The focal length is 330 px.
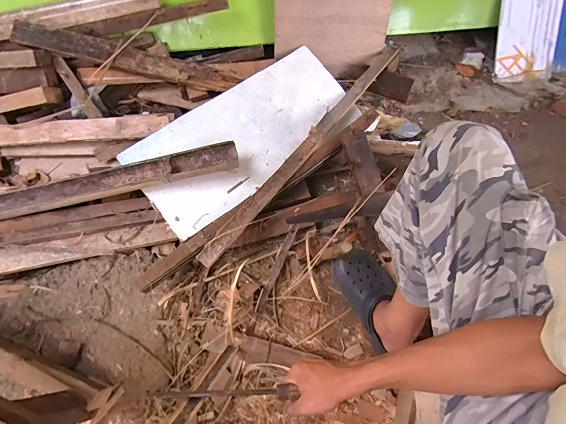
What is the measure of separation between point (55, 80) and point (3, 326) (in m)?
0.643

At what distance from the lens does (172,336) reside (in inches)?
31.47

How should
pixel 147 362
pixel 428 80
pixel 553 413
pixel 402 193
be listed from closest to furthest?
1. pixel 553 413
2. pixel 402 193
3. pixel 147 362
4. pixel 428 80

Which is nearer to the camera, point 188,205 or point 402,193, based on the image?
point 402,193

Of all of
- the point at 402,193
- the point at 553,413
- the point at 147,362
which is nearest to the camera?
the point at 553,413

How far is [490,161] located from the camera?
43.3 centimetres

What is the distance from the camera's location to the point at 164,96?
0.968 meters

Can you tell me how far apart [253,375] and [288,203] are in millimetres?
416

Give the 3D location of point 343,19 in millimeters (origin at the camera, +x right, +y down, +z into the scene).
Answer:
(167, -531, 909)

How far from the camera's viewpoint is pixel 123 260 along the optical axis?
0.848 metres

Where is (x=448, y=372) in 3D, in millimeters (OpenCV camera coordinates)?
(200, 195, 399)

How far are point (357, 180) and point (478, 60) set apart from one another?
0.650 metres

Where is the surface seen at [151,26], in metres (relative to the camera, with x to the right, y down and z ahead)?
(-0.368, -0.520, 0.925)

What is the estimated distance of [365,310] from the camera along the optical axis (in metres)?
0.731

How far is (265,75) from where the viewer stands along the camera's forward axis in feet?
3.011

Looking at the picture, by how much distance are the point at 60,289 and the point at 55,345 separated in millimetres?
134

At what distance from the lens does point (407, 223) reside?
1.856ft

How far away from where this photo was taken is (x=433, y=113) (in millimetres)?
979

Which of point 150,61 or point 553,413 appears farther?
point 150,61

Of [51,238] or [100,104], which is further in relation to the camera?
[100,104]

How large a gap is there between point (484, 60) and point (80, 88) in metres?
1.206

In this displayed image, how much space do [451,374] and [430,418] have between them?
0.161 m

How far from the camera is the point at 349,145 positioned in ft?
2.646
